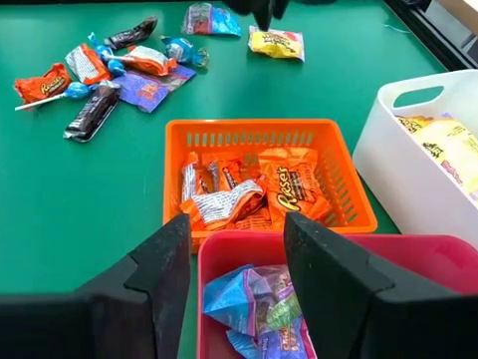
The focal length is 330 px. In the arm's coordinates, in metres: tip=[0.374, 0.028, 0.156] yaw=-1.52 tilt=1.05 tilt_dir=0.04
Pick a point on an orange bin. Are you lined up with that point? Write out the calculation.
Orange bin: at (247, 136)
Spot straight below the gripper: (214, 344)
Offset right in the picture ≈ 0.030 m
Offset up in the picture ≈ 0.162 m
Picture right, in the arm's axes = (cos(yaw), sin(yaw)) = (cos(-1.52), sin(-1.52)) = (0.051, -0.999)
Picture up, in the arm's axes = (-sin(yaw), cos(yaw)) = (0.999, 0.051)
Move = offset right × picture right + offset up × picture up = 0.030 × (0.051, -0.999) + 0.162 × (0.999, 0.051) = (0.163, -0.022) m
New position = tip + move = (0.374, 0.028) + (0.163, -0.022) = (0.537, 0.006) m
Length of the move = √(0.163² + (-0.022)²) = 0.164 m
Lined up (within 0.02 m)? 0.164 ≥ 0.02, so no
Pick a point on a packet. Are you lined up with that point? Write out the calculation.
Packet: at (276, 43)
Spot straight below the gripper: (214, 344)
Offset right in the picture ≈ 0.089 m
Offset up in the picture ≈ 0.372 m
Picture right, in the arm's axes = (cos(yaw), sin(yaw)) = (cos(-1.52), sin(-1.52)) = (0.051, -0.999)
Picture up, in the arm's axes = (-sin(yaw), cos(yaw)) = (0.999, 0.051)
Move = offset right × picture right + offset up × picture up = 0.089 × (0.051, -0.999) + 0.372 × (0.999, 0.051) = (0.376, -0.070) m
New position = tip + move = (0.374, 0.028) + (0.376, -0.070) = (0.750, -0.042) m
Length of the move = √(0.376² + (-0.070)²) = 0.382 m
Lined up (within 0.02 m)? 0.382 ≥ 0.02, so no
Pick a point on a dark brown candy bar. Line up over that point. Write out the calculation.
Dark brown candy bar: at (83, 128)
Spot straight below the gripper: (214, 344)
Offset right in the picture ≈ -0.134 m
Offset up in the picture ≈ 0.198 m
Picture right, in the arm's axes = (cos(yaw), sin(yaw)) = (cos(-1.52), sin(-1.52)) = (0.051, -0.999)
Picture up, in the arm's axes = (-sin(yaw), cos(yaw)) = (0.999, 0.051)
Move = offset right × picture right + offset up × picture up = -0.134 × (0.051, -0.999) + 0.198 × (0.999, 0.051) = (0.191, 0.144) m
New position = tip + move = (0.374, 0.028) + (0.191, 0.144) = (0.565, 0.172) m
Length of the move = √(0.191² + 0.144²) = 0.239 m
Lined up before moving (within 0.02 m)? 0.239 ≥ 0.02, so no
